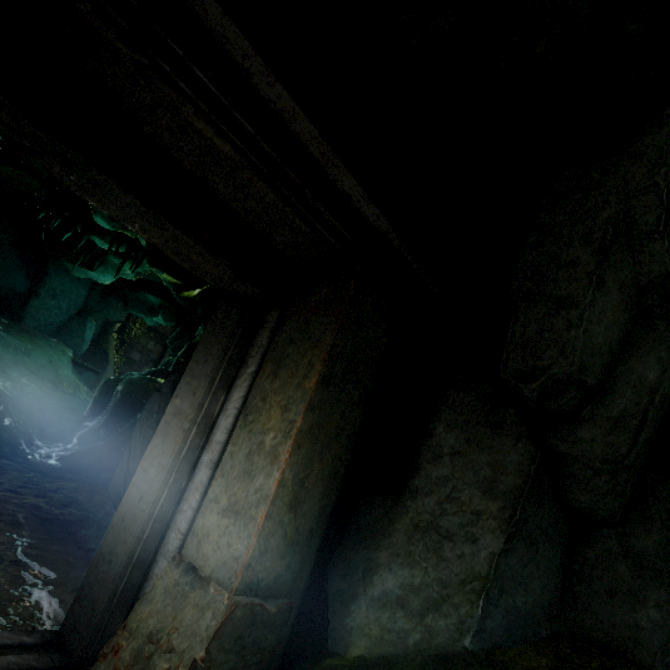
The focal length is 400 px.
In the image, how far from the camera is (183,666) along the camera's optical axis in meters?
1.94

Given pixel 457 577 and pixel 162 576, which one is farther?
pixel 457 577

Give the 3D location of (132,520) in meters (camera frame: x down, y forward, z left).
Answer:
(1.55, 3.23, 1.69)

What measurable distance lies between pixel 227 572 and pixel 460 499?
5.93ft

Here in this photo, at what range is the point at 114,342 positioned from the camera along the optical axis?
3406 cm

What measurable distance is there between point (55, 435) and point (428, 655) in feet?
47.9

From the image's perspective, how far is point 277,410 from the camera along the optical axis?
2.63 m

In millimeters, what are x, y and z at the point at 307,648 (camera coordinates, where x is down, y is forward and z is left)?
(2250, 2732, 198)

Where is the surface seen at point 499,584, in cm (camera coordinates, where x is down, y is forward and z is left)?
(171, 265, -112)

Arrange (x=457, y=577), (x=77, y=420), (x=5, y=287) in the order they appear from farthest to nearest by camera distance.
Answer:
1. (x=5, y=287)
2. (x=77, y=420)
3. (x=457, y=577)

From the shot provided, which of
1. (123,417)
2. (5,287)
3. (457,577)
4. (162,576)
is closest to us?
(162,576)

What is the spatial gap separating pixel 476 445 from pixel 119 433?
448 inches

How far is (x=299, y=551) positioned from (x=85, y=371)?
27.3m

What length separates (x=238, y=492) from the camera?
2.48 metres

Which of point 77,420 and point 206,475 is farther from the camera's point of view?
point 77,420

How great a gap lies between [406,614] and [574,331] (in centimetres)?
228

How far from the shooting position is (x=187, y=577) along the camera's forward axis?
7.74 ft

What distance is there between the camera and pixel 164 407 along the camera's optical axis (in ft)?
24.3

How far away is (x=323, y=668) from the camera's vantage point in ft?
8.16

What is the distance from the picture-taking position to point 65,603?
12.1ft

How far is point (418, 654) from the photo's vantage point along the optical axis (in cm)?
245

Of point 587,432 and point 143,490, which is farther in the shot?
point 143,490

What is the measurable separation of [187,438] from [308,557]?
1.51 meters
